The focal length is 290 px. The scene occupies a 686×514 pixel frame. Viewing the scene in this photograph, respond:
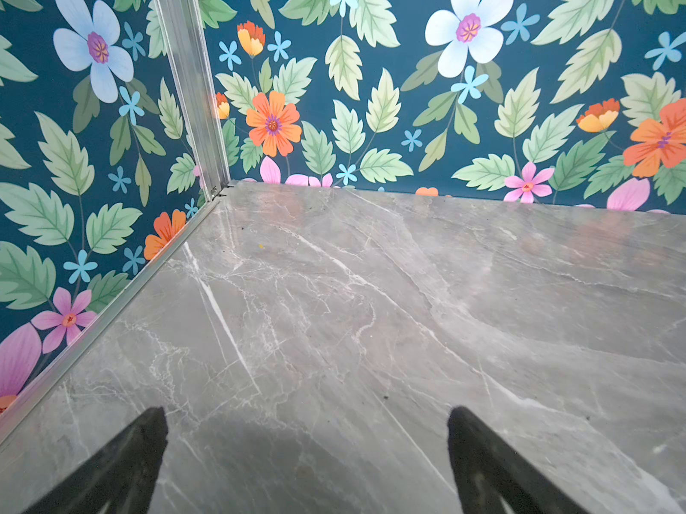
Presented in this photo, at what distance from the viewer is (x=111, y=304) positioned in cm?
31.1

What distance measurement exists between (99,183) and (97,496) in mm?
336

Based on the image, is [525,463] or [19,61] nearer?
[525,463]

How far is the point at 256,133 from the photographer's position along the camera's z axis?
1.456ft

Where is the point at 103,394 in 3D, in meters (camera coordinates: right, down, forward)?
(-0.170, 0.092, 0.183)

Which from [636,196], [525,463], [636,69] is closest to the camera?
[525,463]

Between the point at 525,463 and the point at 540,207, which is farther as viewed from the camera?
the point at 540,207

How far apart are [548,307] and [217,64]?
483 mm

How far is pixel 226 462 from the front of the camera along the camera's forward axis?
16.1cm

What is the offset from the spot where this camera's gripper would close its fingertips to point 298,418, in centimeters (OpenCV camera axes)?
(-1.7, 4.6, 9.1)

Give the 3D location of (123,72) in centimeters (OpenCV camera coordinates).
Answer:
(-25.2, -19.9, 30.3)

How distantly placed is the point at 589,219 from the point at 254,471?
0.445m

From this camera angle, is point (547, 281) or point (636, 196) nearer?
point (547, 281)

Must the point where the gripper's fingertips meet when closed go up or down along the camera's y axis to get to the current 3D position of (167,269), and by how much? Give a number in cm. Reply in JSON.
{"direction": "up", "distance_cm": 4.0}

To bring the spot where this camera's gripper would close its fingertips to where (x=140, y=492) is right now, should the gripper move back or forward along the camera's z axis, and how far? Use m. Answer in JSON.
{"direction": "back", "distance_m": 0.031}

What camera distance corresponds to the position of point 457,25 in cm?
35.4

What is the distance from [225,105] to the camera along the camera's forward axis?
42.5cm

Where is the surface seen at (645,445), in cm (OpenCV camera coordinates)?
(17.5, 10.3, 19.1)

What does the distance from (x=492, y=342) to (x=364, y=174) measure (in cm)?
29.8

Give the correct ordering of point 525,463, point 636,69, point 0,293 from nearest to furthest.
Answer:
point 525,463 < point 0,293 < point 636,69

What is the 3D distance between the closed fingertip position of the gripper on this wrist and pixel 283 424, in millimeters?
103

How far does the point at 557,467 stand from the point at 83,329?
16.40 inches

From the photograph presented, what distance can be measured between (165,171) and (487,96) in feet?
1.440

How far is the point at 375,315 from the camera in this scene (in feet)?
0.830

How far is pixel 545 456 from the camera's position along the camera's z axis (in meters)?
0.181

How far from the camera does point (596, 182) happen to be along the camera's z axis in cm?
43.3

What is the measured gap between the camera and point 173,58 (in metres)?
0.368
